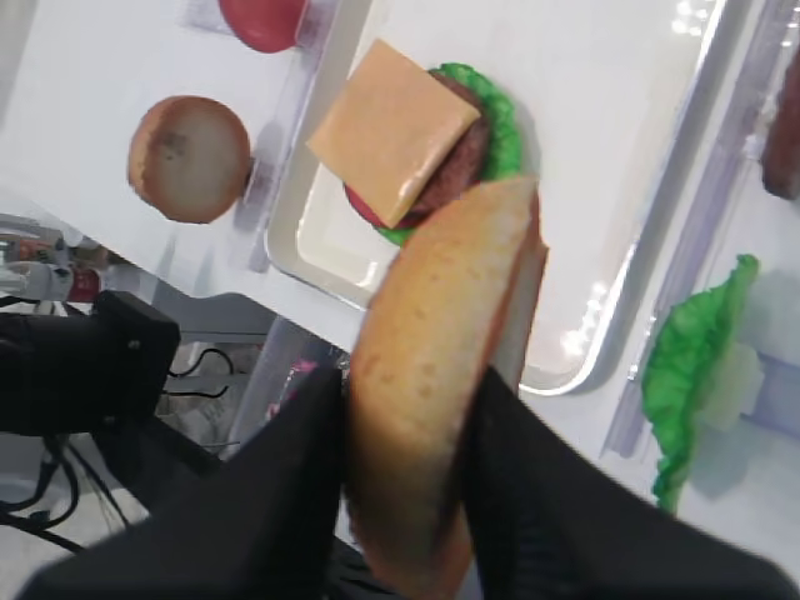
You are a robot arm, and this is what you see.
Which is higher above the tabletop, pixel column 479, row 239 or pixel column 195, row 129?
pixel column 479, row 239
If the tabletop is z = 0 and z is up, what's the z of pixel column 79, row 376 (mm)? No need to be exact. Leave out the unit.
61
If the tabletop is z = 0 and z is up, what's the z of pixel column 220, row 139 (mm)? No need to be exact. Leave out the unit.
49
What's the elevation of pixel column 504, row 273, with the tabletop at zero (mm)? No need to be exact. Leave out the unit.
262
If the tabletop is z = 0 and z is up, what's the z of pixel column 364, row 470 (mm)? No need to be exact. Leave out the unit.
272
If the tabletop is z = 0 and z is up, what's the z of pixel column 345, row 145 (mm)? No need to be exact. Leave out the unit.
59
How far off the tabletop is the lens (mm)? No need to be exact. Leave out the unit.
362
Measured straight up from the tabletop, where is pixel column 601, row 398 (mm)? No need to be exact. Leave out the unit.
0
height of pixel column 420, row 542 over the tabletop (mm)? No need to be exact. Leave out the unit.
265
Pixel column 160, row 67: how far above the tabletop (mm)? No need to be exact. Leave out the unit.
0
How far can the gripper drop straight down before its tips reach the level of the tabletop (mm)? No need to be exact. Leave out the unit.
254
